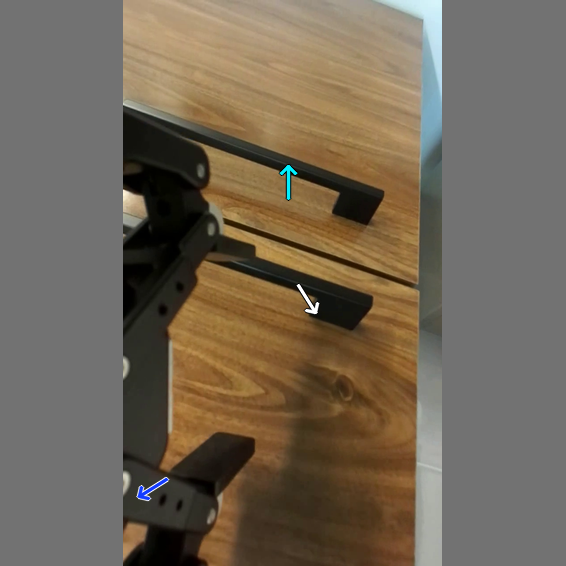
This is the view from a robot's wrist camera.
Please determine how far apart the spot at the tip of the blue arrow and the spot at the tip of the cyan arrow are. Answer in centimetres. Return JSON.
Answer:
{"value_cm": 23.5}
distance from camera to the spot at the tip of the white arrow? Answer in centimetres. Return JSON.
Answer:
{"value_cm": 22.6}
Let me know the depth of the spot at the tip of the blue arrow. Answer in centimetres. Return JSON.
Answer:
{"value_cm": 7.4}
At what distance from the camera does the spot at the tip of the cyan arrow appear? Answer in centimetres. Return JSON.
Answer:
{"value_cm": 25.7}
